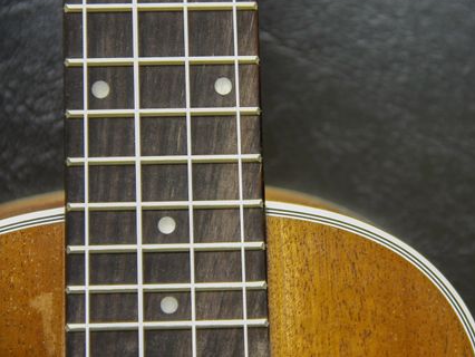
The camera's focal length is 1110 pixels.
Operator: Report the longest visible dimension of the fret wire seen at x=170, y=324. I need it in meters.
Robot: Looks like 0.046 meters.
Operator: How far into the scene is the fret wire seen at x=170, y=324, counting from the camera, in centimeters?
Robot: The depth is 25.5 centimeters.
